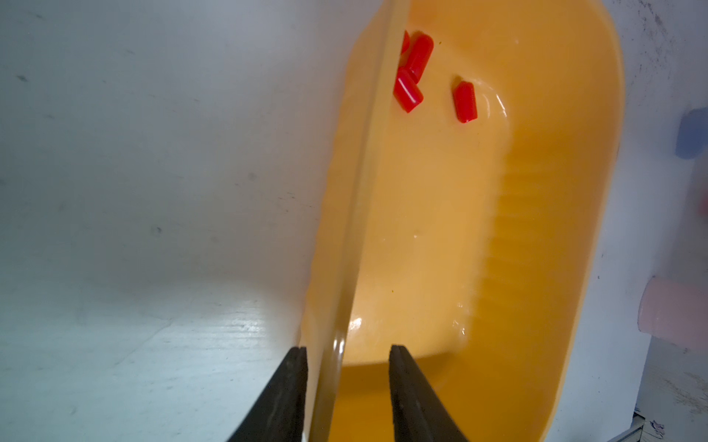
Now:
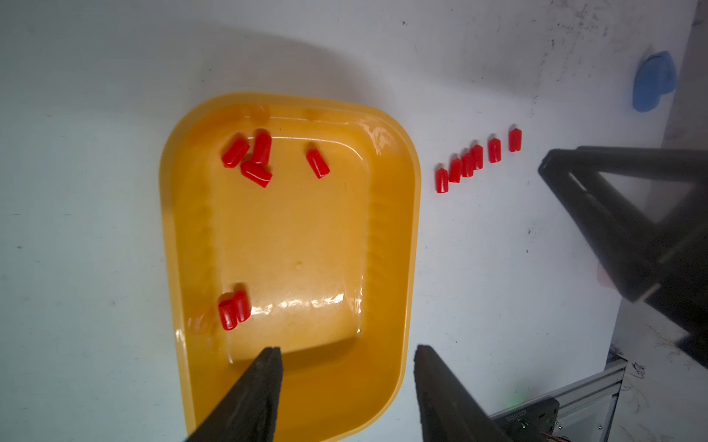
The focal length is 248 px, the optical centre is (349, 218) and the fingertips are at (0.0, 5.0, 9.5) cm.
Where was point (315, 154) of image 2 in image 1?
[469, 89]
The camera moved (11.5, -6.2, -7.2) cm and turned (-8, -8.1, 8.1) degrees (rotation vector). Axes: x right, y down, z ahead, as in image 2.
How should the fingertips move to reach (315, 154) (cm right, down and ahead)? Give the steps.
Same point in image 1: (469, 89)
Lens distortion: small
With the camera's turn undone = (469, 89) rotated by (8, 8.1, -8.1) degrees = (504, 5)
Disparity in x = 504 - 315 = 189 px
Pixels from centre = 504 - 349 = 155 px
Depth = (focal length · move right - pixels from centre · move ahead) / disparity = (248 · 11.5 - 155 · (-7.2)) / 189 = (2852 - (-1116)) / 189 = 3968 / 189 = 21.0 cm
Right of the camera ≈ -2.9 cm
Down from the camera ≈ -5.1 cm
From the fingertips = (right, down, depth) - fingertips = (-2.9, -5.1, 21.0) - (0.0, 5.0, 9.5) = (-2.9, -10.1, 11.5) cm
Between the fingers? no
